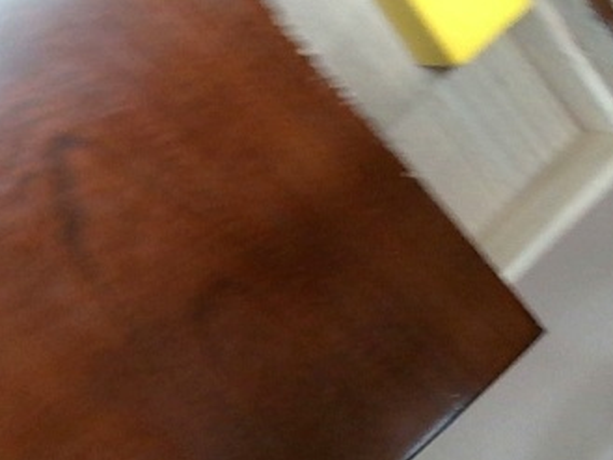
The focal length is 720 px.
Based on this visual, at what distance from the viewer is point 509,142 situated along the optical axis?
436 millimetres

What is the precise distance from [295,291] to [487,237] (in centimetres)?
15.7

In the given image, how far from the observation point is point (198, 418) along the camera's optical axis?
0.328 m

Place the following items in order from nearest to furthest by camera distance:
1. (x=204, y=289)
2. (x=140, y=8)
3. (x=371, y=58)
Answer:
(x=140, y=8)
(x=204, y=289)
(x=371, y=58)

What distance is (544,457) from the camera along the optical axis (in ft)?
2.114

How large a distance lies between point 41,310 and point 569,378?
1.586 ft

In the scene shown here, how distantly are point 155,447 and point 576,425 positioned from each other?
0.449m

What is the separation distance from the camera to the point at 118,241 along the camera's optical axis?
11.77 inches

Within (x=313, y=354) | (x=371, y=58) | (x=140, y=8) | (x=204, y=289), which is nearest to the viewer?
(x=140, y=8)

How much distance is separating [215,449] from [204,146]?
0.467 feet

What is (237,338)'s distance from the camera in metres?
0.323

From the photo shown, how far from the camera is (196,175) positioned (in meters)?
0.301

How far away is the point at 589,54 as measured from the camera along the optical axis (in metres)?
0.395

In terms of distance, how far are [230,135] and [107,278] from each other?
8.0 centimetres

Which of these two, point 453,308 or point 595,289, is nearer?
point 453,308

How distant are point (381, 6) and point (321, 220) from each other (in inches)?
5.54

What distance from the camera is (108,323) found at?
0.306m

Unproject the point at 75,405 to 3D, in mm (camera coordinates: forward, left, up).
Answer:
(311, 102, -78)

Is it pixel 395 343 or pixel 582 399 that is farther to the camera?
pixel 582 399

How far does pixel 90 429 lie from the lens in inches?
12.40

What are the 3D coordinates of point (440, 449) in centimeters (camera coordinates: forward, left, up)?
(61.6, -11.4, -18.8)

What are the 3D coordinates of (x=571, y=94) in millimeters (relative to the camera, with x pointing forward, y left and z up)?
(422, -149, 77)

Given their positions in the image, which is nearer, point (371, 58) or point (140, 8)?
point (140, 8)
